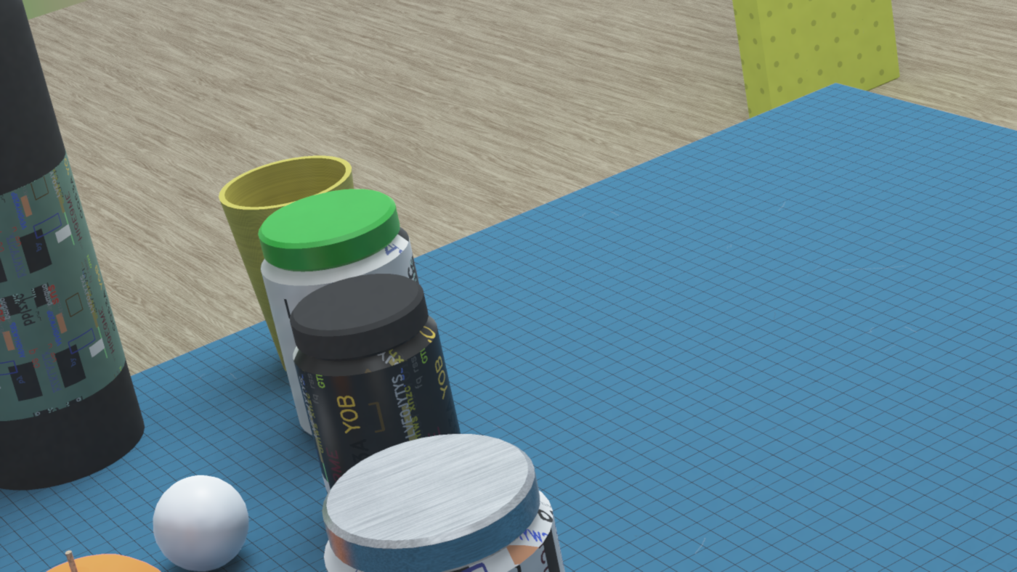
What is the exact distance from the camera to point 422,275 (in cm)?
120.6

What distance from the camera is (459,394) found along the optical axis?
105.7 centimetres

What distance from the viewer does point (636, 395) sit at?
3.346 ft

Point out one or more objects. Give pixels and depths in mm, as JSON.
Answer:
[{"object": "ball", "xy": [200, 523], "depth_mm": 917}]

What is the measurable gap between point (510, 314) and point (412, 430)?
231mm

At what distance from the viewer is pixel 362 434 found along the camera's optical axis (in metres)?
0.909

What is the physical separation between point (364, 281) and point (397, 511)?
0.237 metres

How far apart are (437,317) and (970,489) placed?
0.360 meters

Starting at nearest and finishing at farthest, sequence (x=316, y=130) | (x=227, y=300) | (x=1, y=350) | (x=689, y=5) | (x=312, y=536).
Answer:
(x=312, y=536), (x=1, y=350), (x=227, y=300), (x=316, y=130), (x=689, y=5)

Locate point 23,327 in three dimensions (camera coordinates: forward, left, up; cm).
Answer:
(101.3, 23.6, -2.0)

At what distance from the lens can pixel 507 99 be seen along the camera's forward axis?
4.238m

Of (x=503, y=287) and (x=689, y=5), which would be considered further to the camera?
(x=689, y=5)

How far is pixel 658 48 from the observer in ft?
14.297

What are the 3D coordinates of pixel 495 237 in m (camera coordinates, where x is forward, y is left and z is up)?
(1.239, 0.008, 0.029)

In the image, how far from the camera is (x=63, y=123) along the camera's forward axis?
464.8 centimetres

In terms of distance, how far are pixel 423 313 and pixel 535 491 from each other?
204 millimetres

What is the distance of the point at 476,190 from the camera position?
12.462 ft

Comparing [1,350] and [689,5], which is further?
[689,5]
